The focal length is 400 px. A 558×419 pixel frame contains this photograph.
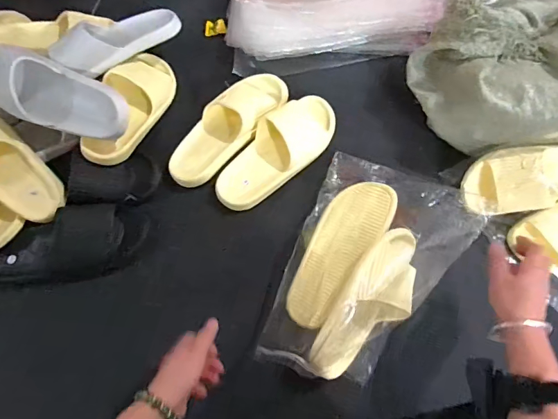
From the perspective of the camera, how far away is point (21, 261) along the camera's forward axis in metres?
0.74

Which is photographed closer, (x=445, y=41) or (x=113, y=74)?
(x=445, y=41)

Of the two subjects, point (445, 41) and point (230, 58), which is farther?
point (230, 58)

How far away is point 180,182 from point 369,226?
1.118ft

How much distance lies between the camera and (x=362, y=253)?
23.70 inches

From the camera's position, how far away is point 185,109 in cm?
79.0

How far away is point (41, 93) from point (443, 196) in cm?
66.7

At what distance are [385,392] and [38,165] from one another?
67.4cm

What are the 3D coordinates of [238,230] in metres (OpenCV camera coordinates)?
(-0.069, 0.037, 0.708)

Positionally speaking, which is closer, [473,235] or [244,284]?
[473,235]

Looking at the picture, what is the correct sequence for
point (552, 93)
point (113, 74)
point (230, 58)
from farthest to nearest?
point (230, 58)
point (113, 74)
point (552, 93)

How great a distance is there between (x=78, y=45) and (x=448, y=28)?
62.0 cm

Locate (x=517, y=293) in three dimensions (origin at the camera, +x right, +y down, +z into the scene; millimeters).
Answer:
(277, 97, 444)

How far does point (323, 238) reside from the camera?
0.64m

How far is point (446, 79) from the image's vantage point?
657 millimetres

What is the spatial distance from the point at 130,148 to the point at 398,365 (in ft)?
1.91

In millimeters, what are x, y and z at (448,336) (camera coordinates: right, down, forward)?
(275, 207, 630)

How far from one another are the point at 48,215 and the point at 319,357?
0.51 meters

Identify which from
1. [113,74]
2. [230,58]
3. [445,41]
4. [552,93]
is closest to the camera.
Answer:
[552,93]

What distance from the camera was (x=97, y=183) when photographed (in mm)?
715

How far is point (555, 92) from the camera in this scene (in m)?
0.57

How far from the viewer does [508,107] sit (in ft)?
1.90

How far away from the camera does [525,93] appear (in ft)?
1.90
